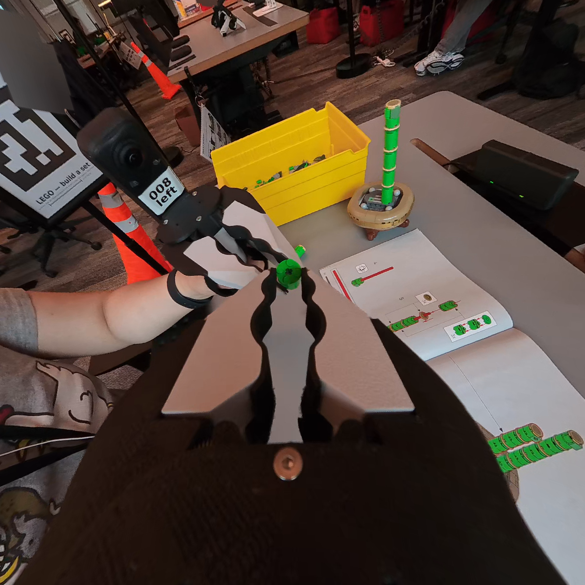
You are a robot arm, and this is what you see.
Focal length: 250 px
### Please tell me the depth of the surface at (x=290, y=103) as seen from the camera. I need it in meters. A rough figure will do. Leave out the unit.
2.62

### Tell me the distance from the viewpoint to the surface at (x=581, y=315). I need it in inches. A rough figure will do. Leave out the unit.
11

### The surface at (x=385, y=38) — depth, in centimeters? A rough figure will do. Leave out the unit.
284

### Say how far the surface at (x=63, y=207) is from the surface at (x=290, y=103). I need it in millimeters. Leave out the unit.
2723

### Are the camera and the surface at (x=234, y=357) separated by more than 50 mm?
Yes.

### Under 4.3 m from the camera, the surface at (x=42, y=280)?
Yes.

